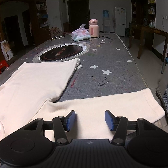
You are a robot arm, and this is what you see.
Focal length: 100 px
How much is the distance from the pink flask located at (93,27) to the tissue pack located at (81,34)? Report lengths in centimeters. No need to be exact.
12

Which of the tissue pack located at (81,34) and the round black hotplate located at (63,53) is at the front, depth-wise?
round black hotplate

Need depth of the grey star-patterned table located at (110,62) from the camera. Report lengths in centimeters. No need to be exact.
32

Need depth of the pink flask located at (93,27) from the camera. Report lengths in centimeters. No need to be exact.
63

Estimate depth: the cream long-sleeved shirt located at (29,85). Report lengths in centimeters. No need to be exact.
25

Depth of the spot at pixel (131,49) minus depth of the spot at pixel (143,108)? Report lengths in centimeters. No need to be exact.
220

